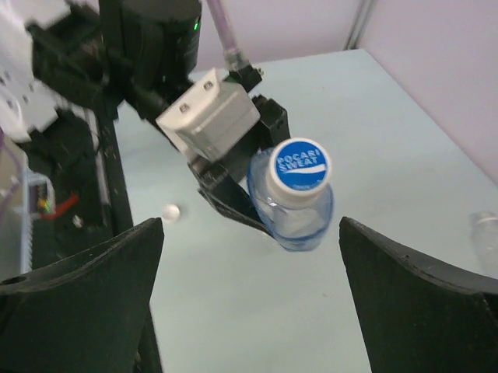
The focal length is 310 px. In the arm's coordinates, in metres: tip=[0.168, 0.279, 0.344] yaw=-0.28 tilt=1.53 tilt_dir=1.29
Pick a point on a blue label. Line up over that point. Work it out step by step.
Blue label: pixel (301, 166)
Where the gripper would land: (224, 344)
Gap right in the image ~ 0.019 m
Gap up in the image ~ 0.012 m
Image right, in the arm's axes = (cos(yaw), sin(yaw)) = (cos(-0.28), sin(-0.28)) = (0.961, -0.276)
Image up, in the arm's axes = (-sin(yaw), cos(yaw)) = (0.276, 0.961)
Move = gap right * image right + gap up * image up = 0.019 * (0.961, -0.276) + 0.012 * (0.276, 0.961) = (0.022, 0.006) m
Target = tip + move = (0.168, 0.279) + (0.022, 0.006) = (0.190, 0.285) m
Length of the move = sqrt(0.022**2 + 0.006**2) = 0.023 m
Already lined up (within 0.02 m)? 0.023 >= 0.02, so no
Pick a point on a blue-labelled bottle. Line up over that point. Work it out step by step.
Blue-labelled bottle: pixel (291, 194)
Where the gripper would land: (224, 344)
Gap right in the image ~ 0.016 m
Gap up in the image ~ 0.002 m
Image right, in the arm's axes = (cos(yaw), sin(yaw)) = (cos(-0.28), sin(-0.28)) = (0.961, -0.276)
Image up, in the arm's axes = (-sin(yaw), cos(yaw)) = (0.276, 0.961)
Move = gap right * image right + gap up * image up = 0.016 * (0.961, -0.276) + 0.002 * (0.276, 0.961) = (0.016, -0.002) m
Target = tip + move = (0.168, 0.279) + (0.016, -0.002) = (0.184, 0.277) m
Length of the move = sqrt(0.016**2 + (-0.002)**2) = 0.016 m
Already lined up (within 0.02 m)? 0.016 < 0.02, so yes
